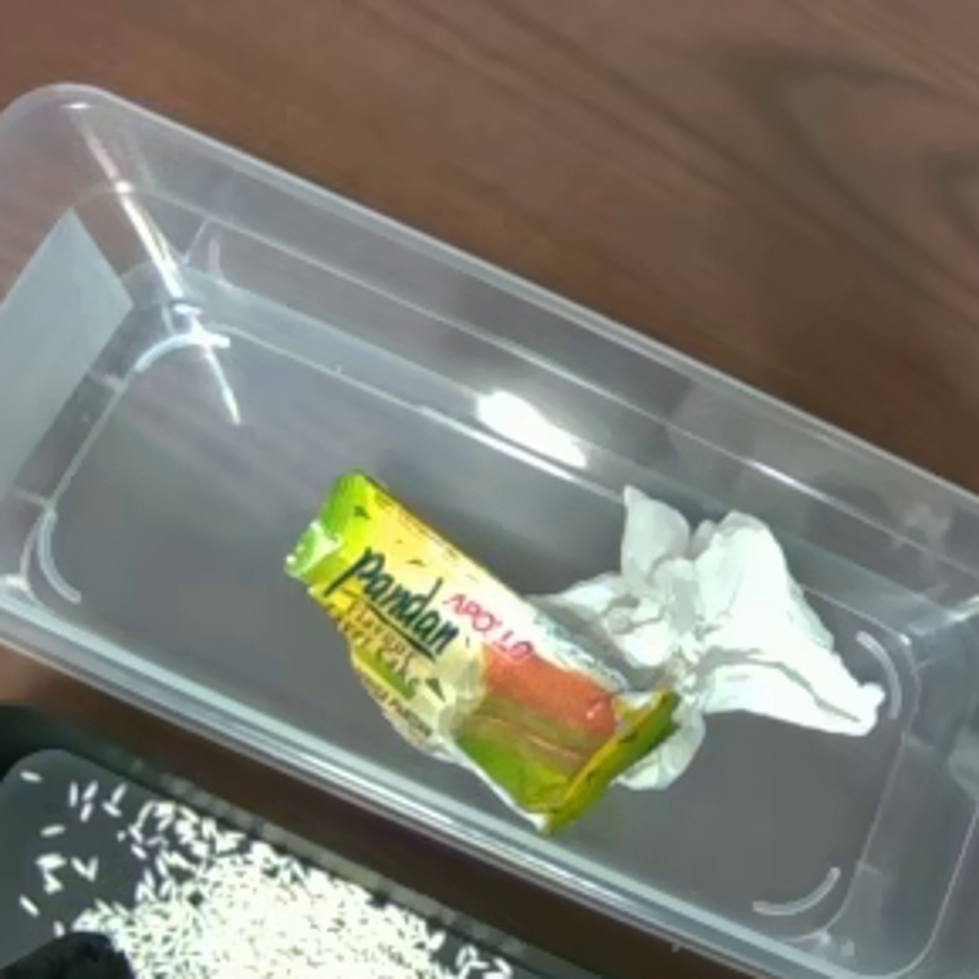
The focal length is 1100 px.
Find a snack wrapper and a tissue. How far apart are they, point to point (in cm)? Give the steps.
Snack wrapper: at (494, 693), depth: about 33.5 cm
Tissue: at (697, 612), depth: about 33.9 cm
Gap across the image: about 6.7 cm
Depth gap = 33.9 - 33.5 = 0.4 cm
Distance = sqrt(gap across the image^2 + depth gap^2) = sqrt(6.7^2 + 0.4^2) = 6.7 cm
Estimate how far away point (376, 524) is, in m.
0.345
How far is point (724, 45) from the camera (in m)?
0.445
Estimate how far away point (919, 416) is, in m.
0.414
